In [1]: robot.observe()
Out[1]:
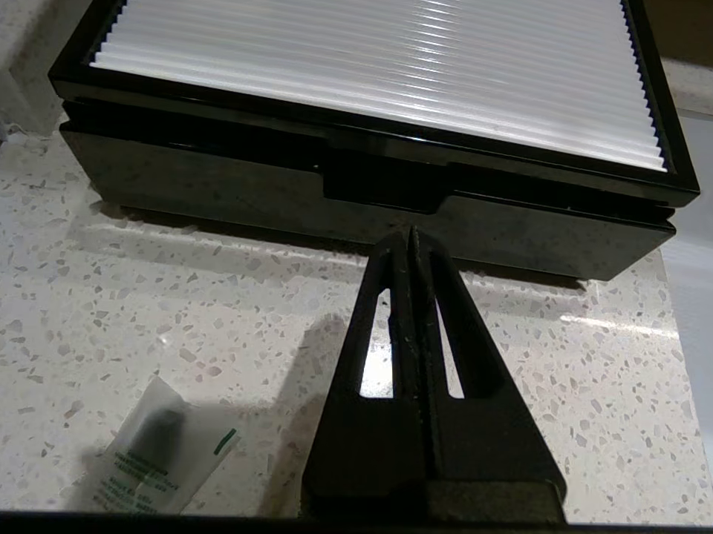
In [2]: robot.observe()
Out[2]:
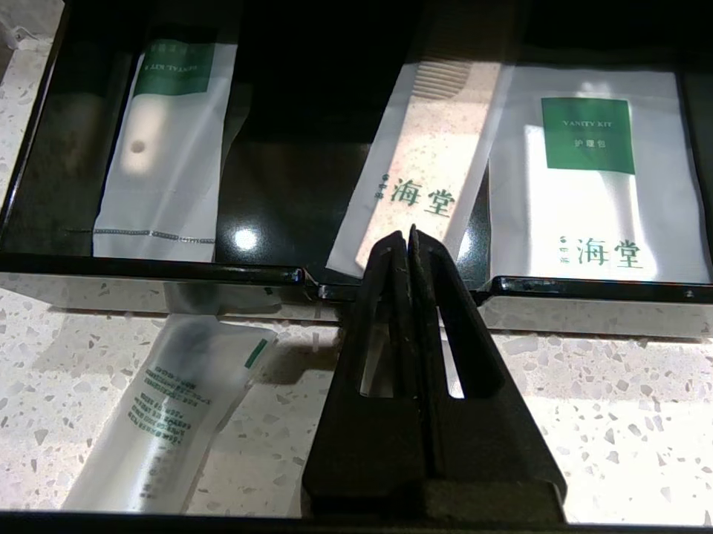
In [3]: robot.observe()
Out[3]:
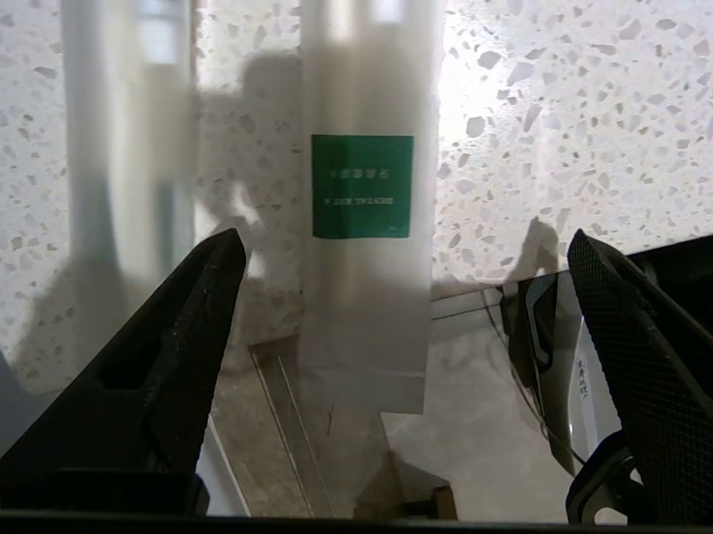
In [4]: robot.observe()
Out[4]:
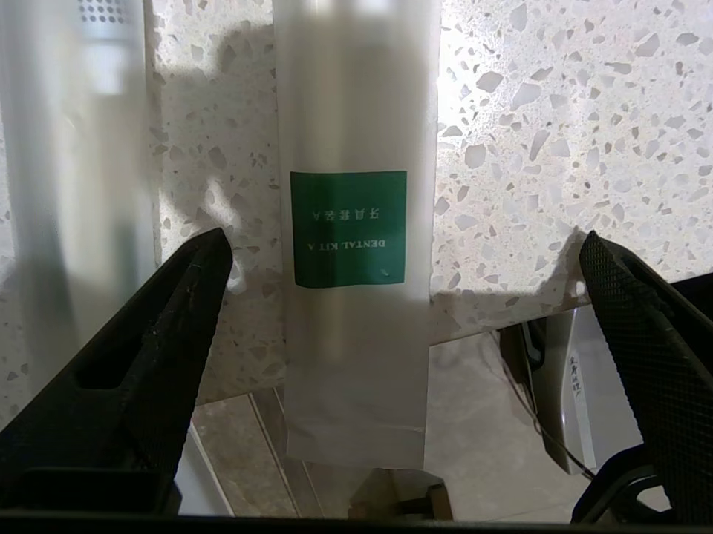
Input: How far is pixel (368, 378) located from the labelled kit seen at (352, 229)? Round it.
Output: 4 cm.
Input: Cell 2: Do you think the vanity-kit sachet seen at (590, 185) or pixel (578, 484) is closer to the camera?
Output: Pixel (578, 484).
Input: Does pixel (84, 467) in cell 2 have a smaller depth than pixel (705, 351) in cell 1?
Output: Yes.
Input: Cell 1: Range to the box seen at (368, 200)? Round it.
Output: 17 cm.
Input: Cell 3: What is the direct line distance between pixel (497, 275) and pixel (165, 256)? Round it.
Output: 10 cm.
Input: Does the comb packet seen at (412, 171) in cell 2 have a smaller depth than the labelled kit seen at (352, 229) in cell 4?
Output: No.
